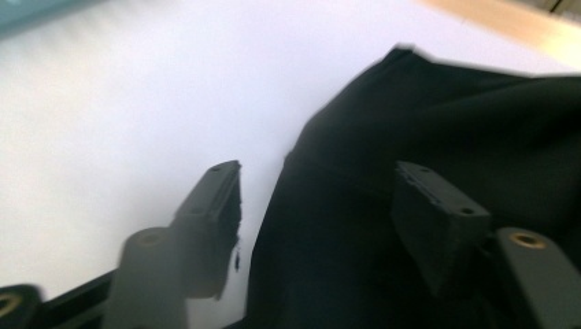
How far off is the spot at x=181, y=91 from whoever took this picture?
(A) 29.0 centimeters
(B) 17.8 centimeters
(B)
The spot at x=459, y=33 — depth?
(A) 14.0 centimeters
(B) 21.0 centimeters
(B)
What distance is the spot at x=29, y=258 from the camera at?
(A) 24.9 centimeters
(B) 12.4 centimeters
(B)
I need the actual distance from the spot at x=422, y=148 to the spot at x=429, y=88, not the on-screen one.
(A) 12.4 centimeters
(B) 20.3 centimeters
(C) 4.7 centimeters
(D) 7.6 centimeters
(C)
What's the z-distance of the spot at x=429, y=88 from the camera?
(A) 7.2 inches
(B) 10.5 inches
(A)
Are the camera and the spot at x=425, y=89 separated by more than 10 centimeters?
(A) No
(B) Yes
(B)
